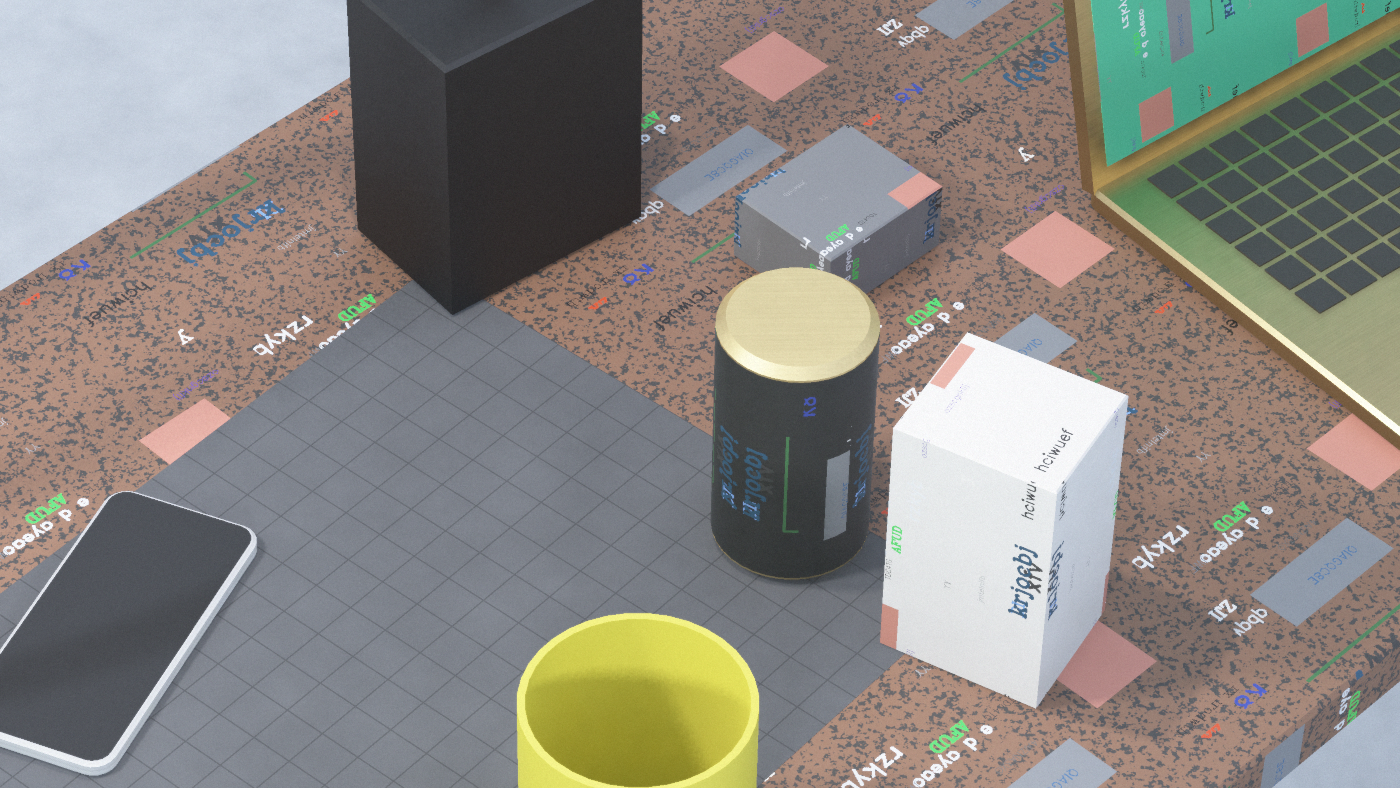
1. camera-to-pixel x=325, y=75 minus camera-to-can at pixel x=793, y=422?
~1.23 m
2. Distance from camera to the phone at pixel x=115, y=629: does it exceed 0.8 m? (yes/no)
yes
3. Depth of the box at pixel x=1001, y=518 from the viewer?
~1.82 m
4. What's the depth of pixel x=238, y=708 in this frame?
~1.88 m
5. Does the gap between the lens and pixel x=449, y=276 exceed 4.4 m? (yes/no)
no
